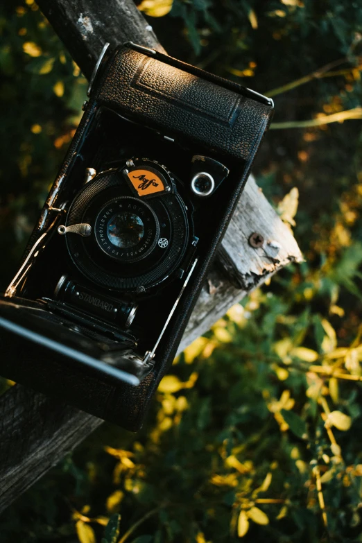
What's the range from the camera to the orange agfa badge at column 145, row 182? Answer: About 13.3 inches.
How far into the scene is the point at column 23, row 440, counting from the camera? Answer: About 13.0 inches.
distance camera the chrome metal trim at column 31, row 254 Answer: About 12.8 inches.
